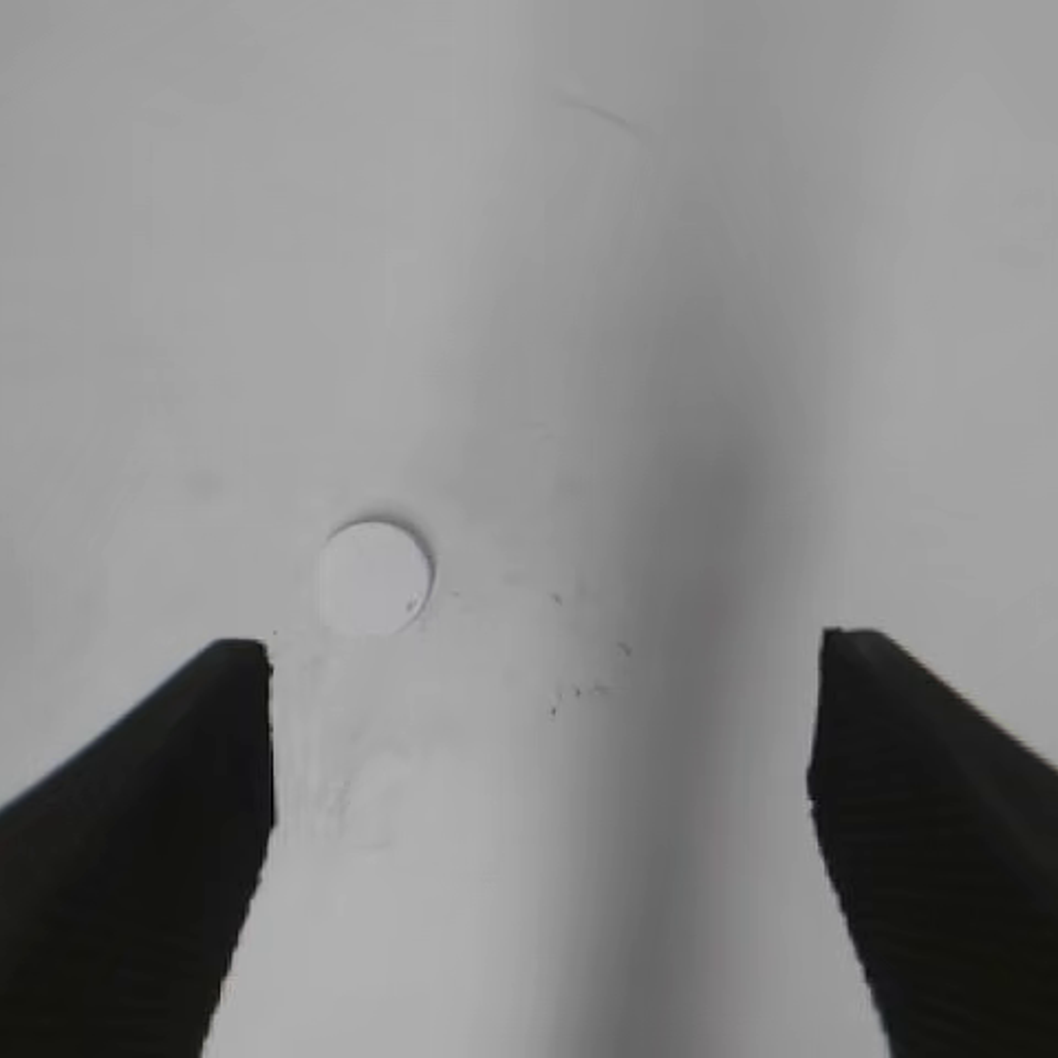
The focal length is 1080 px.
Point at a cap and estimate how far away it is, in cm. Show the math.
Location: (375, 574)
Edge pixels: (316, 577), (435, 577)
Size in the image = 435 - 316 = 119 px
Real size ≈ 4.0 cm
Distance = focal length · real size / size in the image = 1080 · 4.0 / 119 = 36.3 cm
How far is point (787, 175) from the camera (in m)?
0.384
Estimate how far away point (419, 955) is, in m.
0.361
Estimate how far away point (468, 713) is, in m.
0.367
